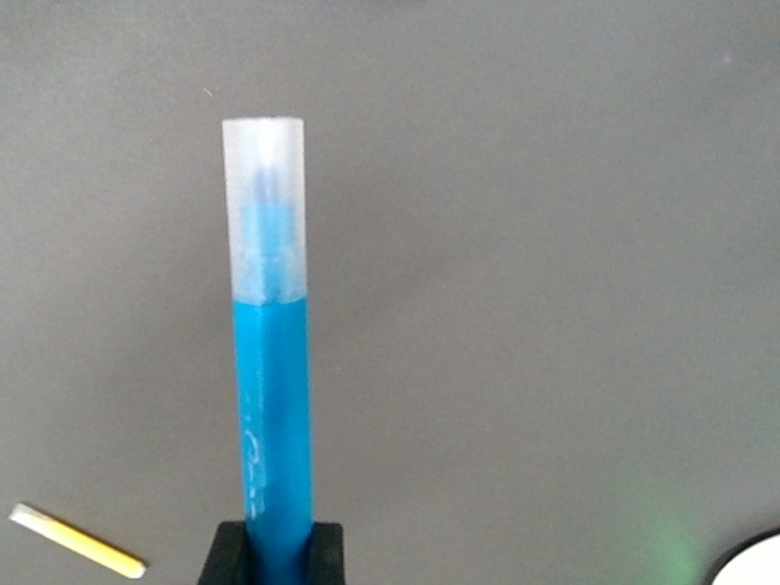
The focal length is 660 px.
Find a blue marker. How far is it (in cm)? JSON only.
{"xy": [264, 148], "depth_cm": 12.5}
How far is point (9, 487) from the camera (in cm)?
58.5
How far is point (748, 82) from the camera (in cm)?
39.2
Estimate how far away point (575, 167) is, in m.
0.422
